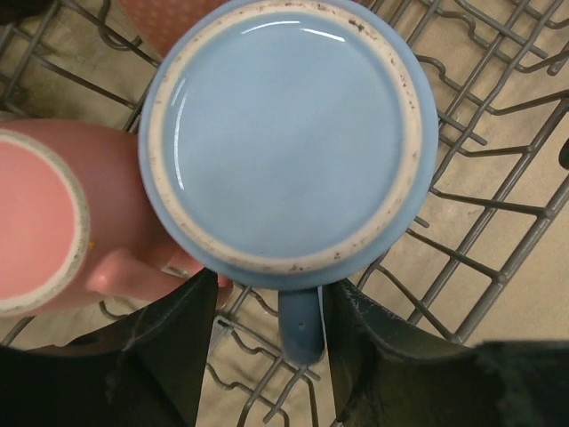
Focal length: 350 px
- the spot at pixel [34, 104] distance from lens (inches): 8.3
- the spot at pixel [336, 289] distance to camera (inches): 4.6
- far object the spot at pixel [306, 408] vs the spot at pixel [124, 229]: spot at pixel [306, 408]
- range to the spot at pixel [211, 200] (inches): 4.5
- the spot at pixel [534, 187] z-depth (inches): 8.6
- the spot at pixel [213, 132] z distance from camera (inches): 4.5
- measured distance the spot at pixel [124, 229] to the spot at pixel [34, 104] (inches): 6.1
